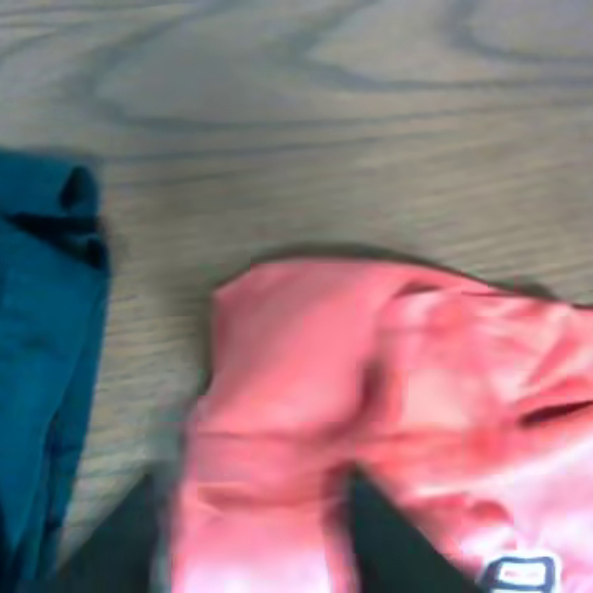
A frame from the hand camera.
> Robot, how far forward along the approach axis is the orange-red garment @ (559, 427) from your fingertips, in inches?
5.2
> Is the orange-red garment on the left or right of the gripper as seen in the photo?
right
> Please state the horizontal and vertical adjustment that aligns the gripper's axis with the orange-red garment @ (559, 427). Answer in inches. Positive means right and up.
(5.8, -3.8)
